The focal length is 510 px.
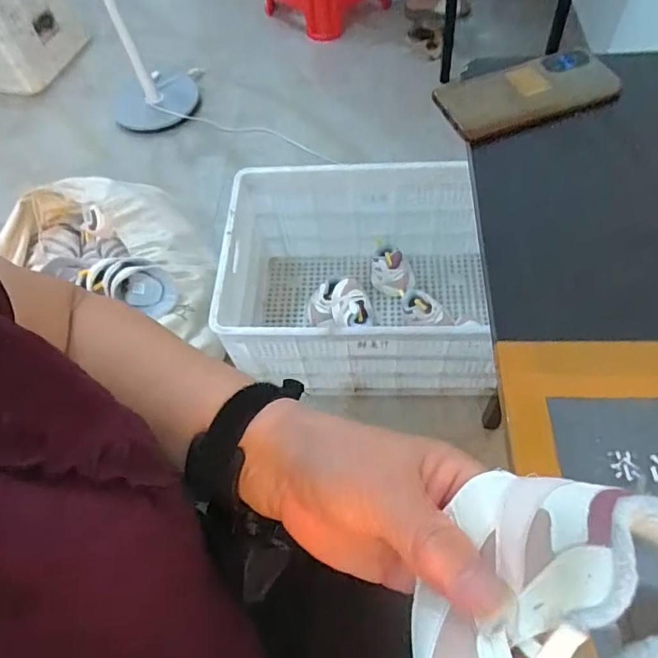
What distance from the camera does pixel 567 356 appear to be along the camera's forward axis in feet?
1.100

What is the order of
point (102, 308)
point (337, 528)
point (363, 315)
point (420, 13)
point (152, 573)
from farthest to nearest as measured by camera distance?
1. point (420, 13)
2. point (363, 315)
3. point (102, 308)
4. point (337, 528)
5. point (152, 573)

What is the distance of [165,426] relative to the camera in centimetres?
27.9

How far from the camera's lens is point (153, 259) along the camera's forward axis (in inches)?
42.63

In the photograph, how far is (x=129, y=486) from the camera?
0.719ft

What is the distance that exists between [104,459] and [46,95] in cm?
205.1

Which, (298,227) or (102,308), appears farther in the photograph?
(298,227)

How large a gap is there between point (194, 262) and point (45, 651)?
1.001m

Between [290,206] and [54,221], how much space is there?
1.893 feet

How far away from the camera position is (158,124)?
165.2 cm

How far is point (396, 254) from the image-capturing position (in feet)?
4.064

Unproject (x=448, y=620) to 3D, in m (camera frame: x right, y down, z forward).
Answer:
(0.046, 0.111, 0.190)

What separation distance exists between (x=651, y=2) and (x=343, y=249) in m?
0.965

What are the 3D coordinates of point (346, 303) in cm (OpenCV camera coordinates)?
(4.1, -5.8, 116.3)

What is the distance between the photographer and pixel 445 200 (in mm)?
1142

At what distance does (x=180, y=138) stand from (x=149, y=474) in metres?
1.619

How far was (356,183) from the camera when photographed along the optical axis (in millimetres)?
1114

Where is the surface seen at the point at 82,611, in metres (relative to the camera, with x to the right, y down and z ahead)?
(-0.086, 0.099, 0.180)

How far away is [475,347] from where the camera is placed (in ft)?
3.116

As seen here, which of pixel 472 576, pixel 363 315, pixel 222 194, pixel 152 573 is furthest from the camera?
pixel 222 194

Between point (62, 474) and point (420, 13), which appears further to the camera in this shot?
point (420, 13)

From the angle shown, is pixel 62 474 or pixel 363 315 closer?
pixel 62 474

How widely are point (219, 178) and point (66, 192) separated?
0.474 m
